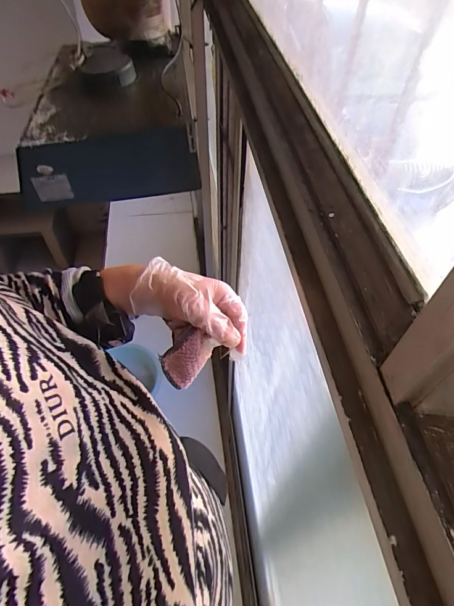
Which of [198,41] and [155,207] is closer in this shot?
[198,41]

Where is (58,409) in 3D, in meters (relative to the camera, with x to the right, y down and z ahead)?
(-0.115, 0.073, 0.251)

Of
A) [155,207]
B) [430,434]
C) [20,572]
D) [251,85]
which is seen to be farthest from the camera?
[155,207]

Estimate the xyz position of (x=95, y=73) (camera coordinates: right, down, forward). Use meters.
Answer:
(-0.365, -0.634, 1.019)

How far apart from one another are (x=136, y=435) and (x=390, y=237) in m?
0.225

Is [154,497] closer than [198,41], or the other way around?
[154,497]

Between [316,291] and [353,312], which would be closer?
[353,312]

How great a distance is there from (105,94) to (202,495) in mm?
1099

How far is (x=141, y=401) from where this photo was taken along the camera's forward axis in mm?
304

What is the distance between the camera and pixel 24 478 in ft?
0.701

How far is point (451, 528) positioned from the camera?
0.484ft

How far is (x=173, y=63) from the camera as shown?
110.2 centimetres

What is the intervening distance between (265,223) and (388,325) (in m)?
0.322

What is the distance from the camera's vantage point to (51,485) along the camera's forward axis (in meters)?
0.222

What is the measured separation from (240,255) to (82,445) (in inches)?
21.18

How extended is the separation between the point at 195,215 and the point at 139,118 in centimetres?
111.0

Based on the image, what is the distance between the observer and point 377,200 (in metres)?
0.235

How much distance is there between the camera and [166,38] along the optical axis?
117.9 cm

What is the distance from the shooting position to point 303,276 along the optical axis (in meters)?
0.265

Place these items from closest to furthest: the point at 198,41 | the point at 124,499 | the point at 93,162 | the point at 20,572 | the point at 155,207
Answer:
1. the point at 20,572
2. the point at 124,499
3. the point at 198,41
4. the point at 93,162
5. the point at 155,207

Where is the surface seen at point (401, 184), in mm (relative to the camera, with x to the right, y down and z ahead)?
(100, -68, 210)

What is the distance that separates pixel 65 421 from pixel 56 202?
2.898 ft

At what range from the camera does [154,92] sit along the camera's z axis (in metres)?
1.017
